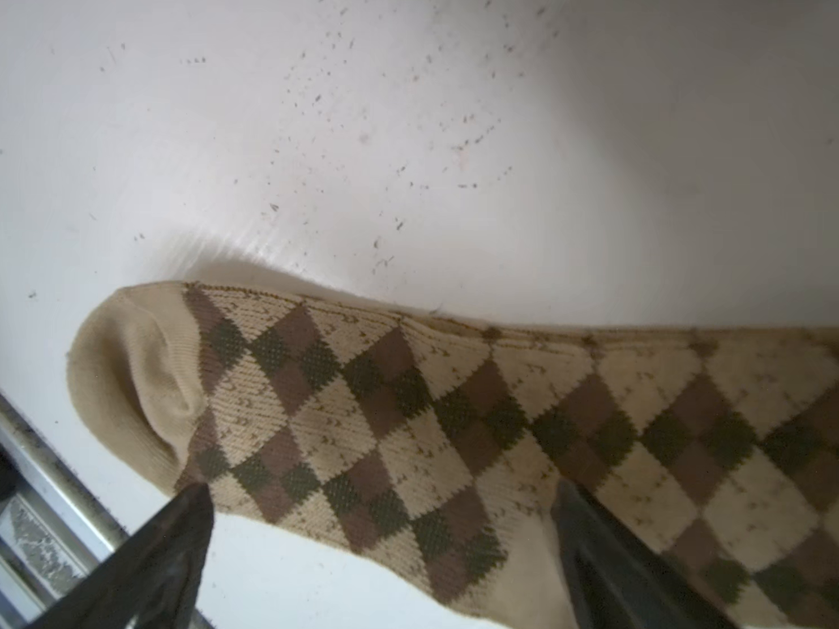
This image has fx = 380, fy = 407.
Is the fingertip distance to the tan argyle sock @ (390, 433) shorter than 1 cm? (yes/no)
no
